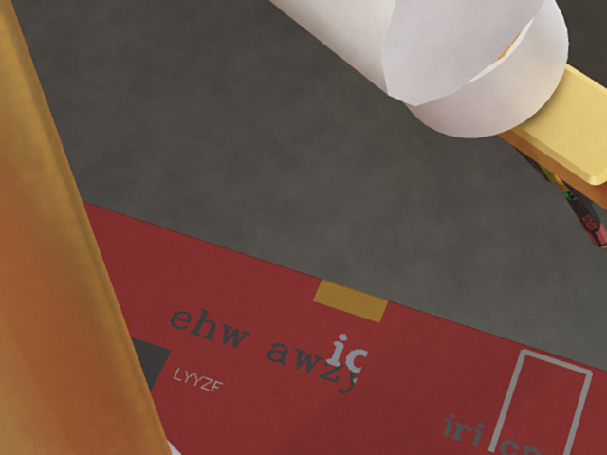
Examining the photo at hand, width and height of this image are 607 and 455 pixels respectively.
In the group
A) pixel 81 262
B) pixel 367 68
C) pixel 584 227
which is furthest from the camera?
pixel 584 227

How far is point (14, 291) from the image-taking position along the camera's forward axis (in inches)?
11.24

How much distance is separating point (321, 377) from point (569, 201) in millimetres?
196

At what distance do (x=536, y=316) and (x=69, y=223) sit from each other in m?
1.479

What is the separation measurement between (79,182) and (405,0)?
1.541m

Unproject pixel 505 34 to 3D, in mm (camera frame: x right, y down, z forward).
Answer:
(64, -61, 410)

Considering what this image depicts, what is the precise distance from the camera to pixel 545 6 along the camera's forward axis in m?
0.456

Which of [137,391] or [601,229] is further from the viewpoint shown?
[601,229]

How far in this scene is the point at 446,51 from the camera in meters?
0.387

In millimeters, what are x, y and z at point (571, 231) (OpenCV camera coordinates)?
(373, 6, 1803)

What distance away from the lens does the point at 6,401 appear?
31.7 centimetres

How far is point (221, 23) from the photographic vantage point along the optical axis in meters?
2.023

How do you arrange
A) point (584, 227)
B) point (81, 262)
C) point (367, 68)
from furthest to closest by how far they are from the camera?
point (584, 227) > point (367, 68) > point (81, 262)

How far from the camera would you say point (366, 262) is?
1.774 metres

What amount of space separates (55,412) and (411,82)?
14.1 cm

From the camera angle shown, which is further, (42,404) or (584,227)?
(584,227)

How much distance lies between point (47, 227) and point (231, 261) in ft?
1.722

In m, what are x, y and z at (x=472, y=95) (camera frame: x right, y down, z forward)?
(0.060, -0.047, 0.456)

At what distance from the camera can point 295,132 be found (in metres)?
1.902

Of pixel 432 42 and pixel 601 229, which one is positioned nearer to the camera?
pixel 432 42

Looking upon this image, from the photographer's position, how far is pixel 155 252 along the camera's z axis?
0.813 metres

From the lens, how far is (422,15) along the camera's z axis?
36.1 cm

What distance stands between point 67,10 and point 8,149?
1.837 metres
